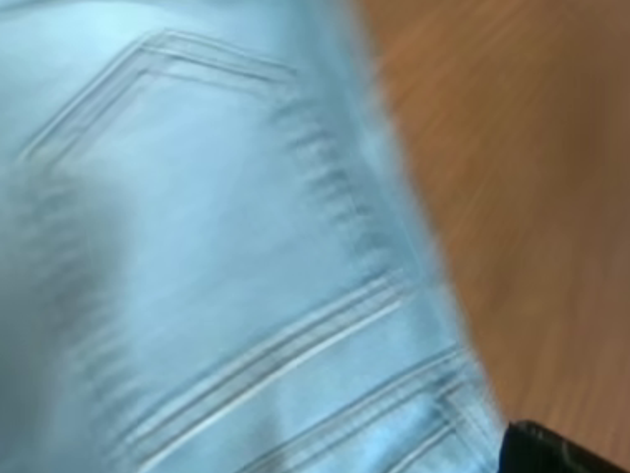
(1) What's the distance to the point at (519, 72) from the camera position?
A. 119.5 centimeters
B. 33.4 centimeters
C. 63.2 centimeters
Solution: B.
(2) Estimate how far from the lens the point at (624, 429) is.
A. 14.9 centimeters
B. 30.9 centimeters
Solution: B.
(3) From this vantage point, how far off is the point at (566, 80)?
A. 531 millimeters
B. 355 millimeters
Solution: B.
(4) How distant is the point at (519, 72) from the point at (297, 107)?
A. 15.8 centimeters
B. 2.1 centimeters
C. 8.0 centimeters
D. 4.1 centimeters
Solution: A.
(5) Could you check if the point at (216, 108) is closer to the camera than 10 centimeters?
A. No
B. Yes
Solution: A.
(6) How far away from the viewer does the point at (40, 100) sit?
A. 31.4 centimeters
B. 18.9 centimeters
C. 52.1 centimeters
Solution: B.
